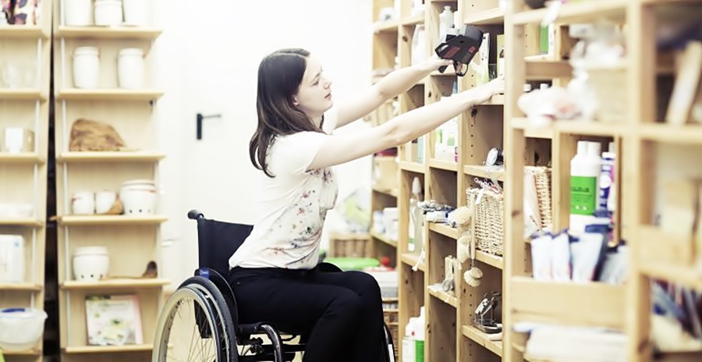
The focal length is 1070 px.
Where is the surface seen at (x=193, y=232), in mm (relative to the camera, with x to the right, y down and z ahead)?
(-900, 297, 6129)

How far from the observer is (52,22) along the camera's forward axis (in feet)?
16.4

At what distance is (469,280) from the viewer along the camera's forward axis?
12.1 ft

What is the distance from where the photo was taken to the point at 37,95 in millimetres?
4812

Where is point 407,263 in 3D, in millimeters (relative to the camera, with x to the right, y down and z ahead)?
(238, 346, 4496)

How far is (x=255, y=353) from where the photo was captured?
3303mm

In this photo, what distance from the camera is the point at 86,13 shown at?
193 inches

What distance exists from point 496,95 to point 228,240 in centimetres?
100

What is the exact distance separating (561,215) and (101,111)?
111 inches

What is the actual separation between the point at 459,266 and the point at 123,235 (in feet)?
6.45

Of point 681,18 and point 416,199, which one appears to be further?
point 416,199

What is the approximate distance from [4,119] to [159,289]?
3.49ft

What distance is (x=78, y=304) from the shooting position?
5.00 metres

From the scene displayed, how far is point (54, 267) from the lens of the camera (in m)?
5.21

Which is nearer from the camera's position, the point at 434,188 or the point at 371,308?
the point at 371,308

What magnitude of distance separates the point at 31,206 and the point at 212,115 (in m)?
1.54

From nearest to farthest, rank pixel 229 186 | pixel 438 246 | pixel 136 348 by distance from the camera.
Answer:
pixel 438 246 → pixel 136 348 → pixel 229 186

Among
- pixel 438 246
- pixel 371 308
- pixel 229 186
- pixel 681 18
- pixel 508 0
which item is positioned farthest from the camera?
pixel 229 186

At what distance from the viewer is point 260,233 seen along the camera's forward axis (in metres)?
3.42

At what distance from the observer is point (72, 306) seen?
16.4ft

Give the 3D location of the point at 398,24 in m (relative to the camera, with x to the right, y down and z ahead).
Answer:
(0.21, -0.70, 4.80)

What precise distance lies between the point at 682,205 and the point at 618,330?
0.34m

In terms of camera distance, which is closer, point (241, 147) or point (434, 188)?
point (434, 188)
